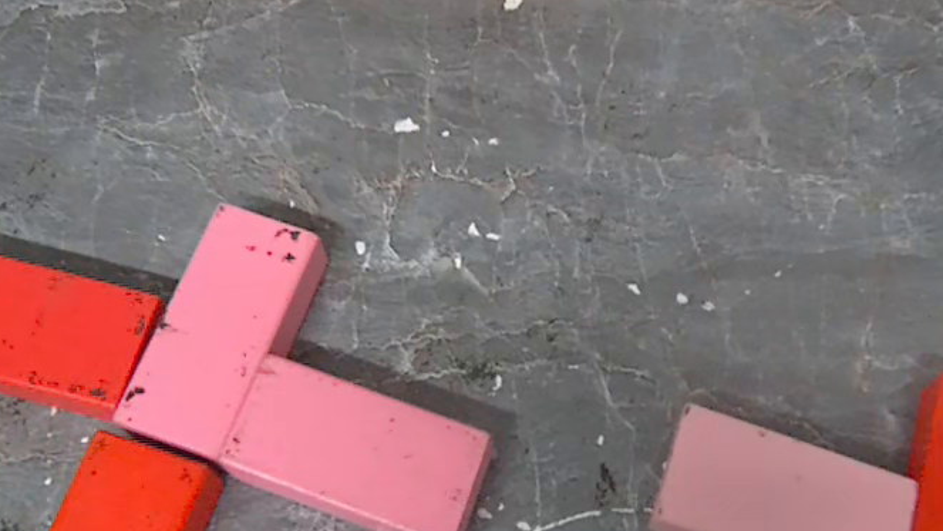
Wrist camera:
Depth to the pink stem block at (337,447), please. 23.2 centimeters.
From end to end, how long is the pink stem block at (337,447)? 6.1 centimeters.
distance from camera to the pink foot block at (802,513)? 23.2 centimeters.
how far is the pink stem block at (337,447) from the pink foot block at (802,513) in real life 11.4 centimeters.
